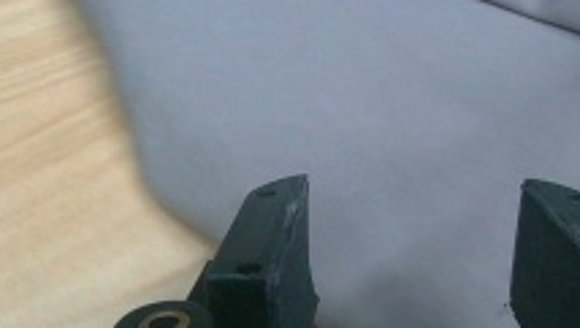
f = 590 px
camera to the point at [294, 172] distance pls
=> 5.9 in.
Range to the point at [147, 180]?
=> 6.1 in.
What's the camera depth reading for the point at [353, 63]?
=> 6.9 in.
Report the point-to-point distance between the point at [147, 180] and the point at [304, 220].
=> 2.9 in.
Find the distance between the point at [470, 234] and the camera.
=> 5.0 in.
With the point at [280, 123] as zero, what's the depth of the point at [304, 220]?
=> -2.8 in.
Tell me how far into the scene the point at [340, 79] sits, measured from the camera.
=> 6.8 in.
